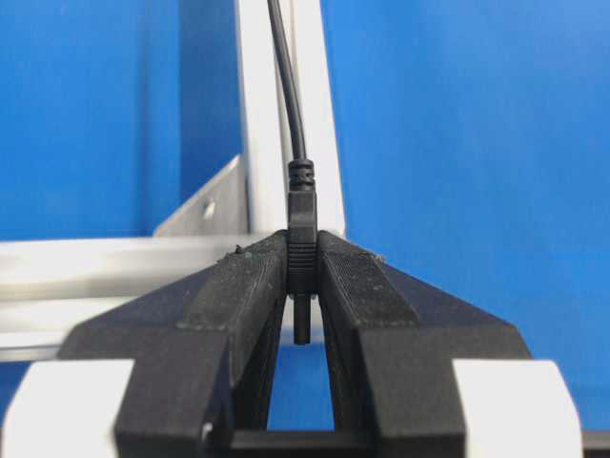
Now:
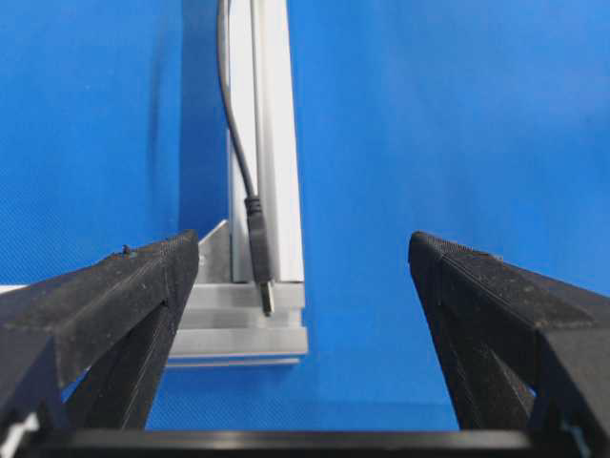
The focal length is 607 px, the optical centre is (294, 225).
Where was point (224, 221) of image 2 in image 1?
[236, 159]
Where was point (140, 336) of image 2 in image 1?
on the gripper
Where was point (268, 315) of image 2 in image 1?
hidden
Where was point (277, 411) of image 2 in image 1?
[317, 405]
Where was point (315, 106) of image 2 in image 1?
[350, 18]
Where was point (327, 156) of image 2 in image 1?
[367, 79]
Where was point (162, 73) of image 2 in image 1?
out of view
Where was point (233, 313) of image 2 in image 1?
hidden
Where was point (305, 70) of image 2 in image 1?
out of view
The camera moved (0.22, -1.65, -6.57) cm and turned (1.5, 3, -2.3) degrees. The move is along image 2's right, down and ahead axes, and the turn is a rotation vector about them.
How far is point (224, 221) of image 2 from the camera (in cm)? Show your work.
Same point in image 1: (236, 159)
Lens distortion: small
Without the rotation = (236, 159) rotated by (-1.5, -3, 2.3) degrees = (206, 172)
Disparity in y = 172 − 221 = -49 px
Pixels from centre = 172 − 225 = -53 px
Depth = (focal length × move down − pixels from centre × move ahead) / disparity = (607 × (-1.65) − (-53) × (-6.57)) / (-49) = (-1001.55 − 348.21) / (-49) = -1349.76 / (-49) = 27.5 cm
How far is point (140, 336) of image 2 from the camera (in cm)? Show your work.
Same point in image 1: it moves with the camera, so can't triangulate
Depth by eye ≈ 12.6 cm
